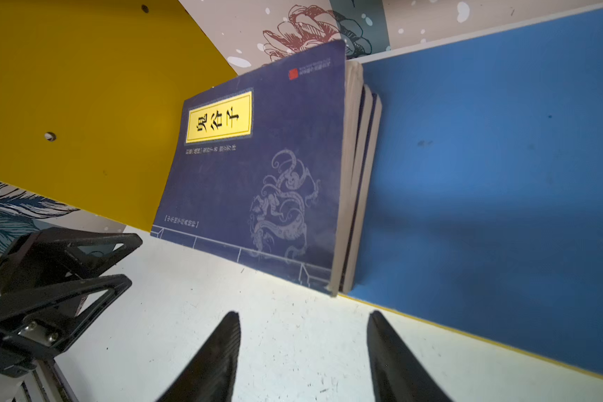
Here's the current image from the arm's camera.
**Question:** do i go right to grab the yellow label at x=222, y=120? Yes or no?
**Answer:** no

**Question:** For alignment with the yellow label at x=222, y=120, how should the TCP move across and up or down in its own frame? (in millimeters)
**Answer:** 67 mm left, then 45 mm up

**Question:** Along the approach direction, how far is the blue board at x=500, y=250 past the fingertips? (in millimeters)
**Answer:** 35 mm

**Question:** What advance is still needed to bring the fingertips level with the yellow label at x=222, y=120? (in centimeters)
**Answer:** 14.1 cm

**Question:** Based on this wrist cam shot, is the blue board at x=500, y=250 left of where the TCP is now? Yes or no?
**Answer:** no

